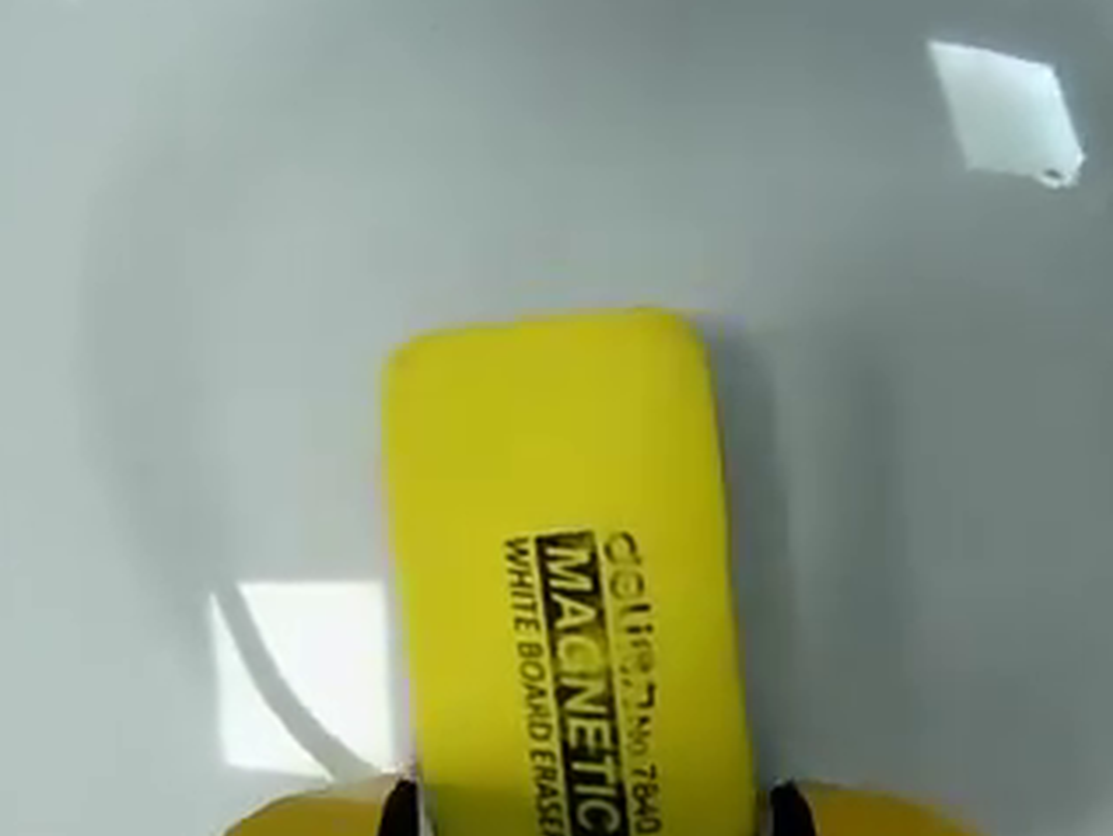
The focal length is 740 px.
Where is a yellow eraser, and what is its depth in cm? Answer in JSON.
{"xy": [551, 445], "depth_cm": 9.6}
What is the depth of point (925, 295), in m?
0.135
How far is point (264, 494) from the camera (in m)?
0.132
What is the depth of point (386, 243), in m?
0.138
